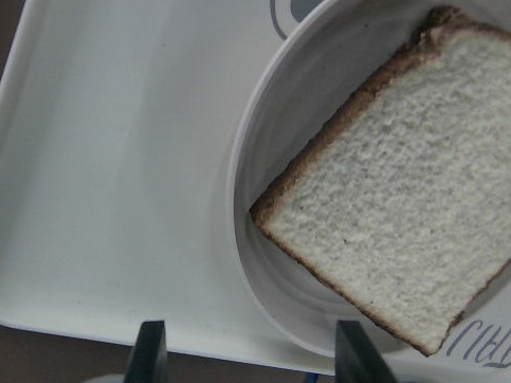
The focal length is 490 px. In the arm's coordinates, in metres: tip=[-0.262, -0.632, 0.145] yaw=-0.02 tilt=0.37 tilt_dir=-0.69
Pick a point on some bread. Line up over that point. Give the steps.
Bread: at (414, 197)
Going straight down, the gripper lands at: (199, 262)
Error right in the image: about 0.086 m
Error up in the image: about 0.030 m
Image right, in the arm's axes = (cos(yaw), sin(yaw)) = (cos(-0.02), sin(-0.02)) = (1.000, -0.020)
Image up, in the arm's axes = (-sin(yaw), cos(yaw)) = (0.020, 1.000)
Move = error right * image right + error up * image up = 0.086 * (1.000, -0.020) + 0.030 * (0.020, 1.000) = (0.087, 0.028) m
Goal = tip + move = (-0.262, -0.632) + (0.087, 0.028) = (-0.175, -0.604) m
Distance to move = sqrt(0.087^2 + 0.028^2) = 0.091 m
Lined up already (within 0.02 m)? 0.091 >= 0.02, so no
